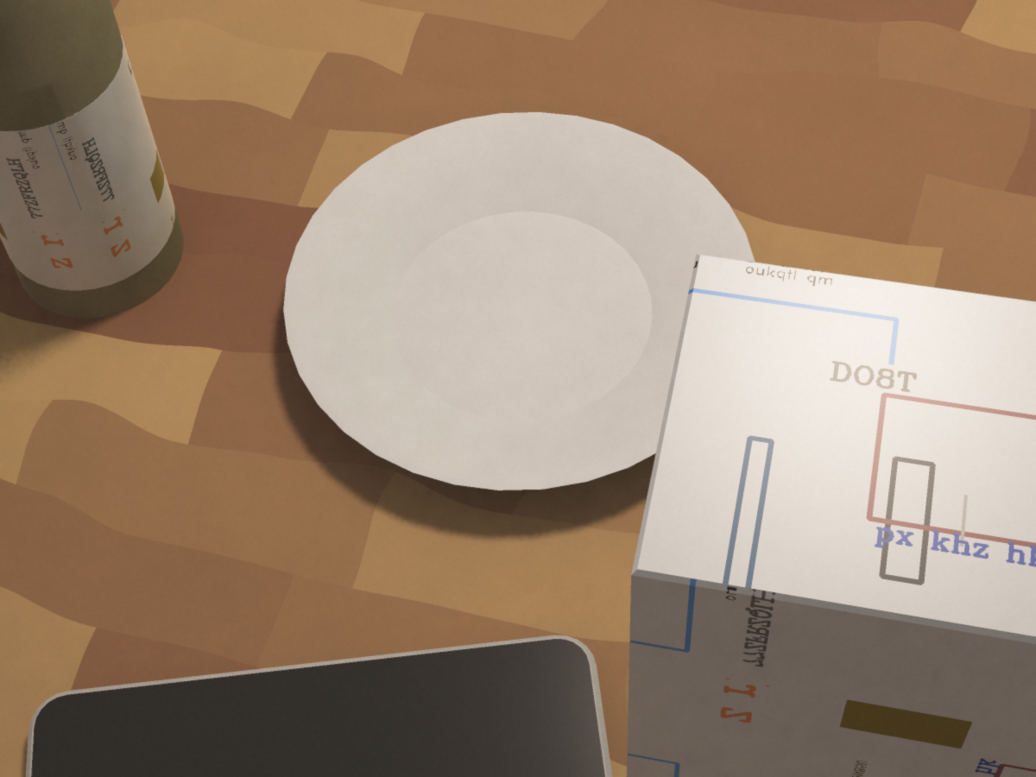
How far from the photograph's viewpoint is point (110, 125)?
0.515 metres

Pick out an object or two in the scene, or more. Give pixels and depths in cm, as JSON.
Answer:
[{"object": "plate", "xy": [504, 297], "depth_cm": 56.5}]

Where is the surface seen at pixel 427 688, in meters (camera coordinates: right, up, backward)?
(-0.025, -0.083, -0.484)

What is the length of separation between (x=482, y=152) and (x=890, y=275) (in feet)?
0.462

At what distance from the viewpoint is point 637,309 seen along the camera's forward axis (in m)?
0.559

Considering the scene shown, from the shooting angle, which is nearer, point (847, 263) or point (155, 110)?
point (847, 263)

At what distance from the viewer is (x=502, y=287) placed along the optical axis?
1.859ft

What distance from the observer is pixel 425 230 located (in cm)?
57.9

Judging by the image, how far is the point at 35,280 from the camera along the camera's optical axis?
1.840 feet

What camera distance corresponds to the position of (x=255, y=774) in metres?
0.472

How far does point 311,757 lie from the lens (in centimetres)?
47.4

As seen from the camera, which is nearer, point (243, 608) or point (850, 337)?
point (850, 337)

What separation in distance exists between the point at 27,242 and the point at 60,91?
0.221 ft

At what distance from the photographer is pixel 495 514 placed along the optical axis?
1.719 ft

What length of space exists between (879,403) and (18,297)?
0.371m

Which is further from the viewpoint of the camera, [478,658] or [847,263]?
[847,263]

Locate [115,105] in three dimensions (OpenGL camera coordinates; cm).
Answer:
(-11.8, 8.3, -51.3)

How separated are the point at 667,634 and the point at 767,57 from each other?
0.382m
